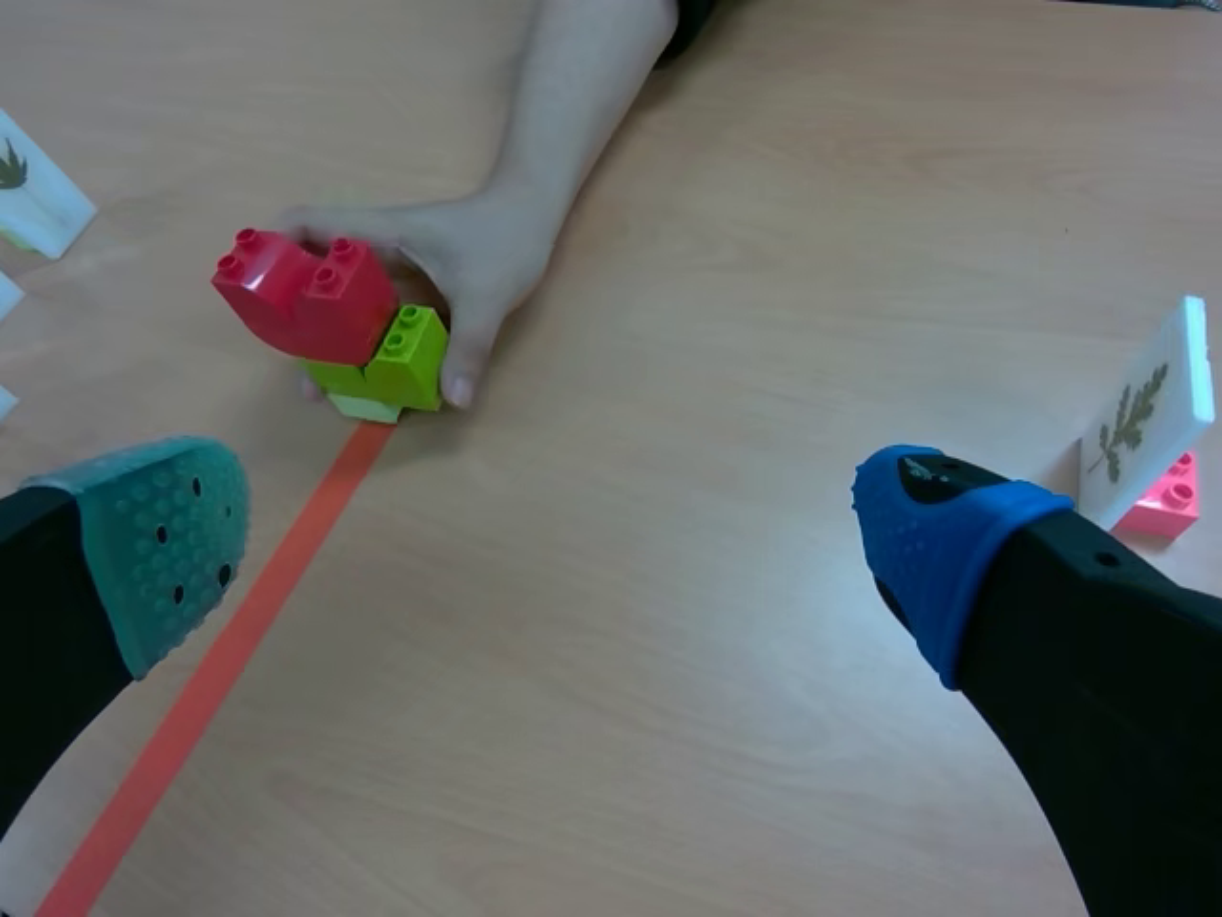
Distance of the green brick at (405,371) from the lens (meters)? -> Roughly 0.337 meters.
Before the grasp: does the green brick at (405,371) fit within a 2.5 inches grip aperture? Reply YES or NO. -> YES.
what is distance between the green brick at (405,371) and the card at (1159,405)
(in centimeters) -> Roughly 29.5 centimeters.
